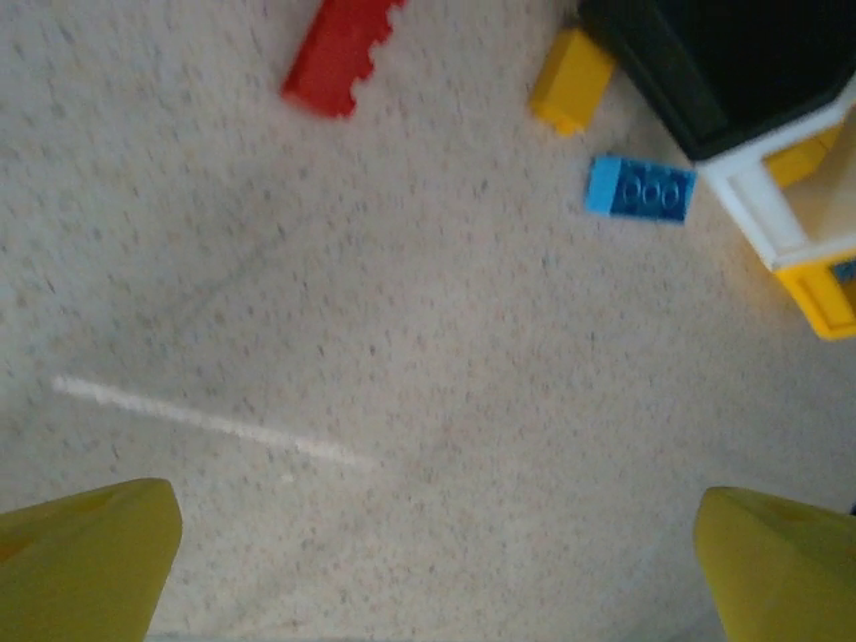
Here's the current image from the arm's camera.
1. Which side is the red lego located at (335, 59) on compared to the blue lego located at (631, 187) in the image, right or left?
left
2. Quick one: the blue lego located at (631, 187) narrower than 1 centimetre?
no
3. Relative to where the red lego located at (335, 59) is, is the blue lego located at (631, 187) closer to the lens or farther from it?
farther
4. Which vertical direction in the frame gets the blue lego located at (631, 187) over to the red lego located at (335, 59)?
up
